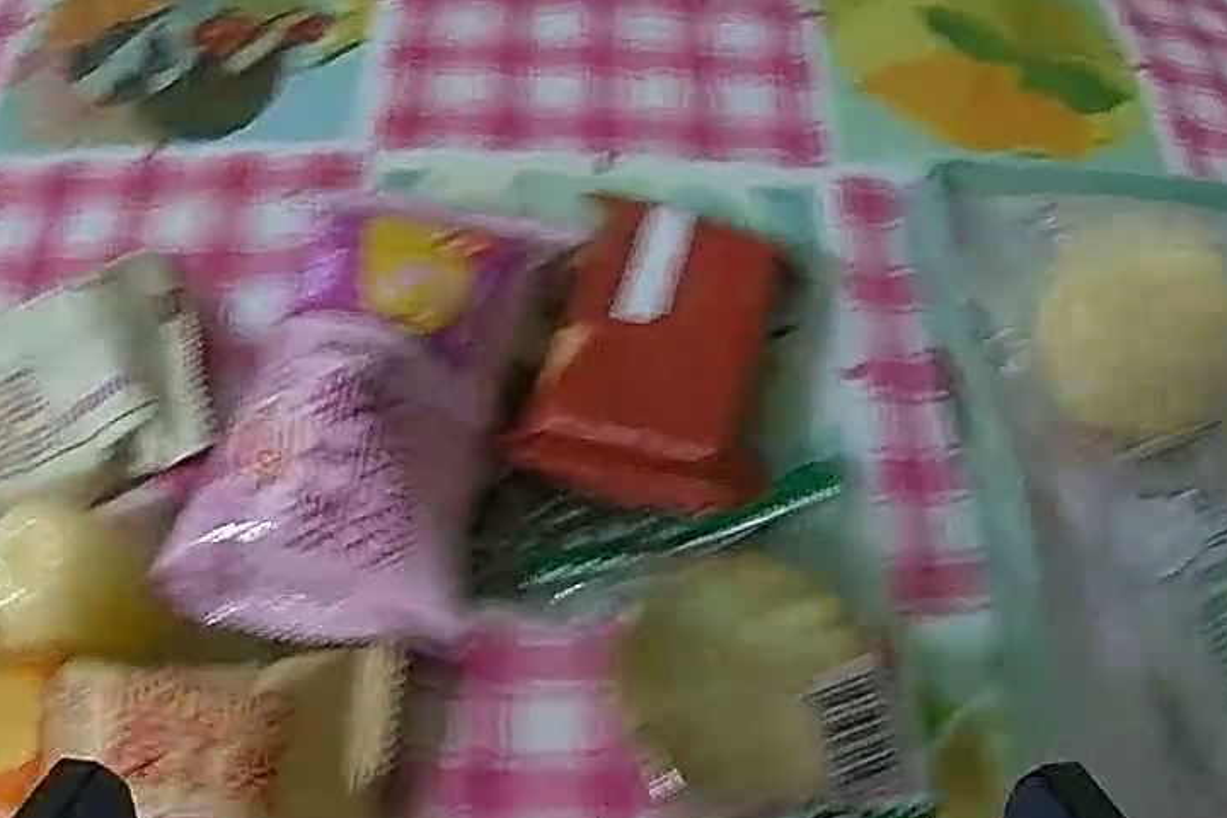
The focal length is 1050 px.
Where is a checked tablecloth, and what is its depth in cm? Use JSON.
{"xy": [568, 53], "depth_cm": 27.7}
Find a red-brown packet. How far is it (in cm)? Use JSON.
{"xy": [656, 360], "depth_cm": 21.3}
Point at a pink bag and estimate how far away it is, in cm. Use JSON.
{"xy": [333, 496], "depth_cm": 18.7}
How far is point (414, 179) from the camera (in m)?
0.259
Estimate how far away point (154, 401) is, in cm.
21.0
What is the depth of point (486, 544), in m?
0.220
